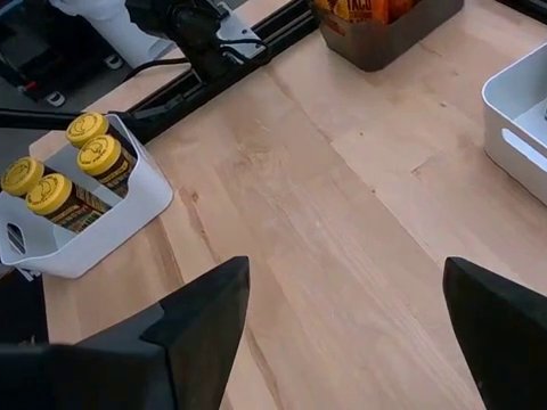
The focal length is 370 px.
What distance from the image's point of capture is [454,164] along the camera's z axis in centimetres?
37.9

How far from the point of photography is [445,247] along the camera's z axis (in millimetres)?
341

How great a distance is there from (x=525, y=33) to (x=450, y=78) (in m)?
0.108

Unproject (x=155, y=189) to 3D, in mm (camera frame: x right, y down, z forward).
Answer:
(-148, -20, 487)

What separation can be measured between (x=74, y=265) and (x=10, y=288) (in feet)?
5.228

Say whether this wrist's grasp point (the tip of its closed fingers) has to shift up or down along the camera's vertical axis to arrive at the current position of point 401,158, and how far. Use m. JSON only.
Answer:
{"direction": "up", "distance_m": 0.071}

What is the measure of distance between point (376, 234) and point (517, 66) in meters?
0.205

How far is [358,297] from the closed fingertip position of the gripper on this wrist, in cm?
26.2

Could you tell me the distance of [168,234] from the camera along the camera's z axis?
487mm

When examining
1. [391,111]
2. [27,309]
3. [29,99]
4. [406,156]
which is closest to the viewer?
[406,156]

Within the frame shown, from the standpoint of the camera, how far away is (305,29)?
0.574 m

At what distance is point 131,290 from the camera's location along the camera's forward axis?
0.464 m

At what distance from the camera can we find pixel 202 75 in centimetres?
57.5

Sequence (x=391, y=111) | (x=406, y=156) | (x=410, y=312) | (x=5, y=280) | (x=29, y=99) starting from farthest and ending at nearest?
1. (x=29, y=99)
2. (x=5, y=280)
3. (x=391, y=111)
4. (x=406, y=156)
5. (x=410, y=312)

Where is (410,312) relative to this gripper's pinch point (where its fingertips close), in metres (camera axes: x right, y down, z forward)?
(0.104, 0.080, 0.219)

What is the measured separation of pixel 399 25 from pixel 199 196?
1.093 feet

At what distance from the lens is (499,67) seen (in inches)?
16.35

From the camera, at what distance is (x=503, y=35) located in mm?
436

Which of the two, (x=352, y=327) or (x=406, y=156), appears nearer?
(x=352, y=327)

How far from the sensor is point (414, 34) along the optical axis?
0.469 meters

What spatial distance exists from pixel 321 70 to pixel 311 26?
9.7 cm

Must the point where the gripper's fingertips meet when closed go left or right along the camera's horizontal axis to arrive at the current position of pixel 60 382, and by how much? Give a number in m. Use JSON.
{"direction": "left", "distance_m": 0.042}

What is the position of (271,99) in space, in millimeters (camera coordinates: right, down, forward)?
(-1, -152, 537)

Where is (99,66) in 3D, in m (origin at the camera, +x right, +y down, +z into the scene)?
(-1.129, -0.907, 2.533)

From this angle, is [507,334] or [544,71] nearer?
[507,334]

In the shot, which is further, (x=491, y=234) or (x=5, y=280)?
(x=5, y=280)

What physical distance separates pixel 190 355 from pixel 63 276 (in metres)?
0.511
